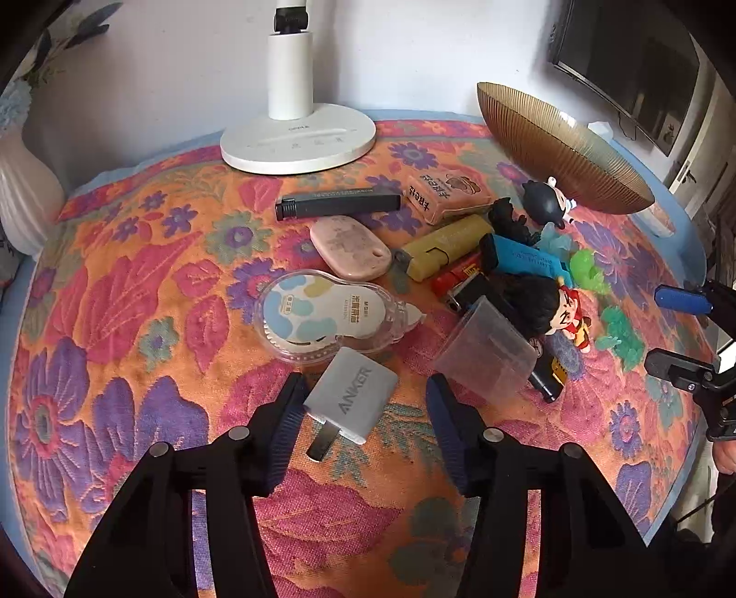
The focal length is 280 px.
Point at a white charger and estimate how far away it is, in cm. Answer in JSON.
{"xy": [348, 399], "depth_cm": 9.6}
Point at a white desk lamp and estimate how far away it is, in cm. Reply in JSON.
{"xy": [302, 135], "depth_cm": 22.2}
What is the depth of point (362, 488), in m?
0.099
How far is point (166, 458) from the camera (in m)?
0.057
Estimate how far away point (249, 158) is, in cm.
19.7
